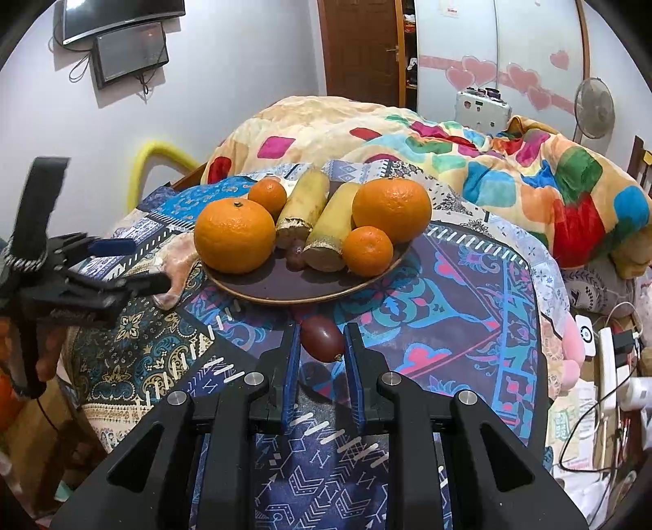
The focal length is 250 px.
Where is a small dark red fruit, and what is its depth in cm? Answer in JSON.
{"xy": [322, 339], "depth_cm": 11.1}
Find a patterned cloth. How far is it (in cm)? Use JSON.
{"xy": [468, 285], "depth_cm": 18.0}
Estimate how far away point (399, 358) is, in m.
0.146
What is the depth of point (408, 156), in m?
0.454
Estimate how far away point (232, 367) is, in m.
0.148
